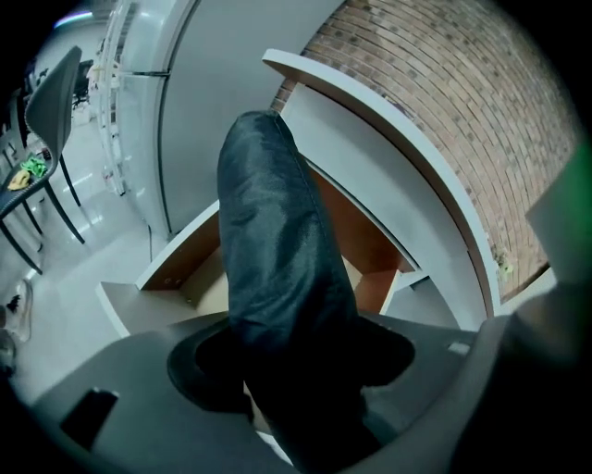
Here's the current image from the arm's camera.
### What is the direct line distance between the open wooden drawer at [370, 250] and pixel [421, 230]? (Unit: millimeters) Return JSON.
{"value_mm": 95}

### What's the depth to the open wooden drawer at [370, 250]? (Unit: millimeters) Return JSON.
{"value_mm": 230}

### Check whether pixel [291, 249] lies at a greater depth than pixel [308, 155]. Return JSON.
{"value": false}

